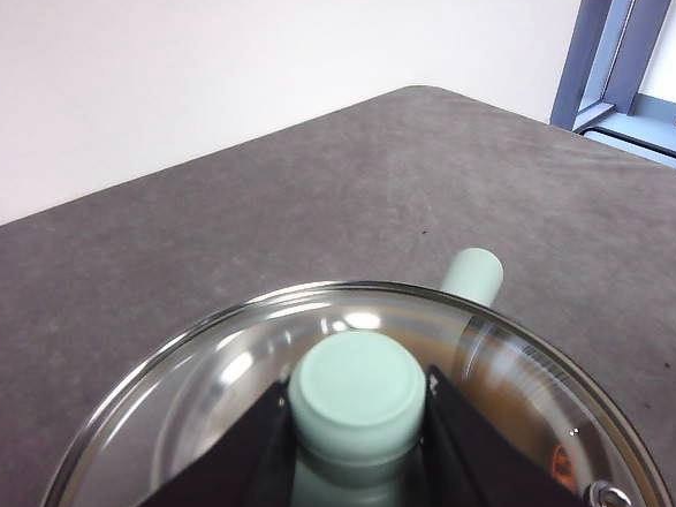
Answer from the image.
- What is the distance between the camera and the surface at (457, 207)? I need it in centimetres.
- about 59.5 cm
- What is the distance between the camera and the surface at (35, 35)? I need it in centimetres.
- about 48.4 cm
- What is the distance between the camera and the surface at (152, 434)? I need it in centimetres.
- about 15.4 cm
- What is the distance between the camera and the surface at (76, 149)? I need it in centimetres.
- about 55.4 cm
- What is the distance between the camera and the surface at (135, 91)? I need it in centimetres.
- about 57.4 cm
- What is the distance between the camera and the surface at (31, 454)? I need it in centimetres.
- about 33.1 cm
